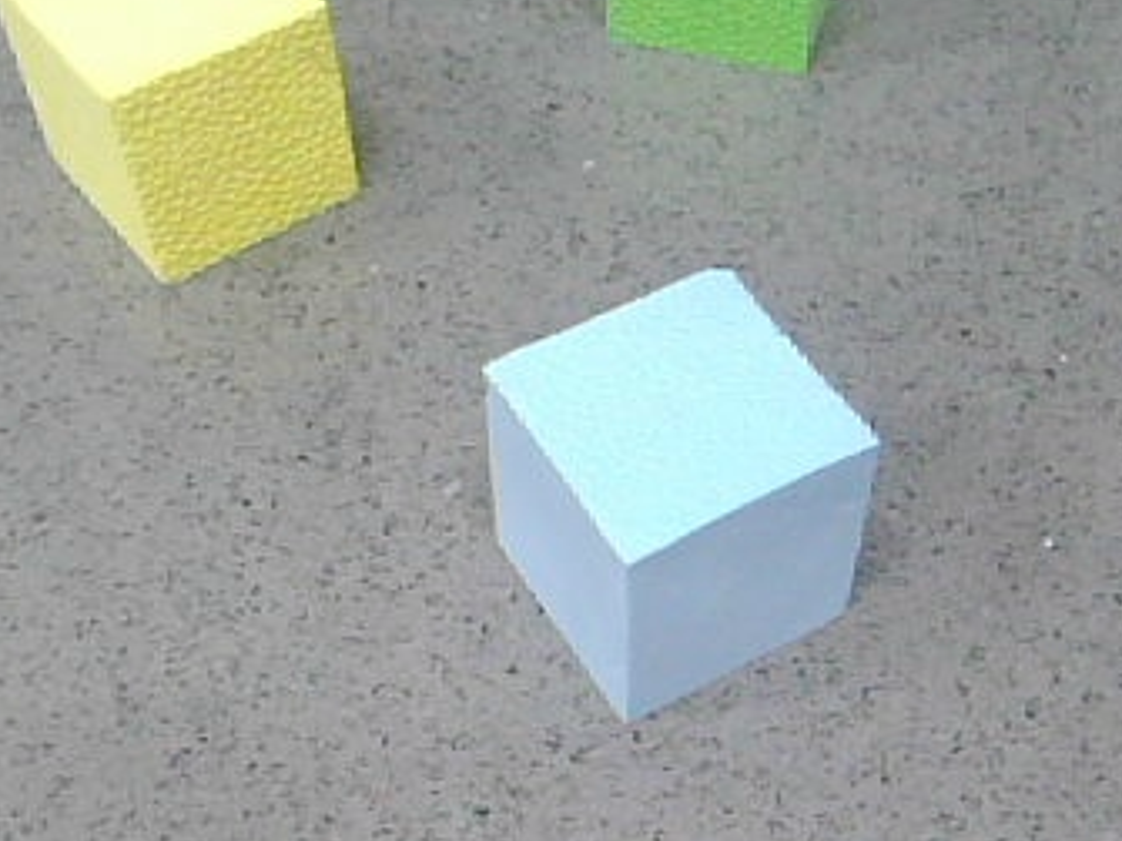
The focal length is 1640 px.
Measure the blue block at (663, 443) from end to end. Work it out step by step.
Actual size ≈ 8.1 cm
Endpoints: (599, 315), (767, 647)
Apparent size = √((767 − 599)² + (647 − 315)²) = 372 px
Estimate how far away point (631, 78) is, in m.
0.479
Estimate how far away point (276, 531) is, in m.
0.385
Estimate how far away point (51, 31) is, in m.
0.390
